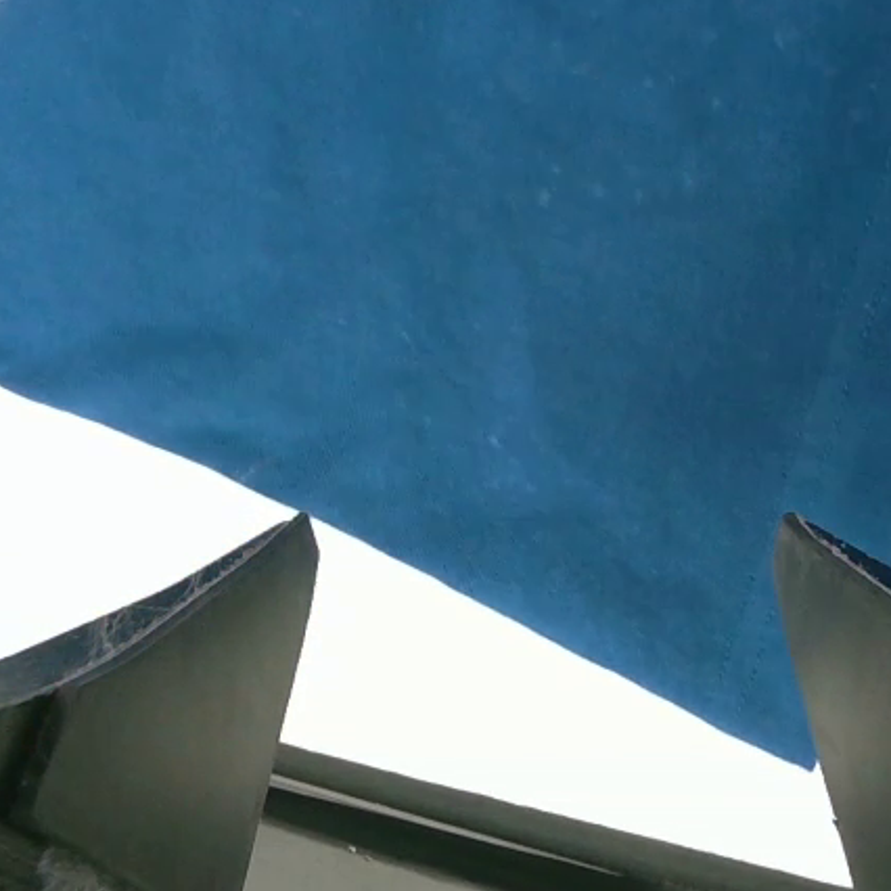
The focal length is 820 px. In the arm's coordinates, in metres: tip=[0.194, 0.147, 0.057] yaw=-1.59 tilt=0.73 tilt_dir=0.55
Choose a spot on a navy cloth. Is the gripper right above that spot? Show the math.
Navy cloth: pixel (553, 254)
Where the gripper would land: (629, 465)
Gap right in the image ~ -0.019 m
Gap up in the image ~ 0.048 m
Image right, in the arm's axes = (cos(yaw), sin(yaw)) = (cos(-1.59), sin(-1.59)) = (-0.019, -1.000)
Image up, in the arm's axes = (-sin(yaw), cos(yaw)) = (1.000, -0.019)
Move = gap right * image right + gap up * image up = -0.019 * (-0.019, -1.000) + 0.048 * (1.000, -0.019) = (0.048, 0.018) m
Goal = tip + move = (0.194, 0.147) + (0.048, 0.018) = (0.242, 0.165) m
Distance to move = sqrt(0.048**2 + 0.018**2) = 0.051 m
Lined up (within 0.02 m)? 0.051 >= 0.02, so no
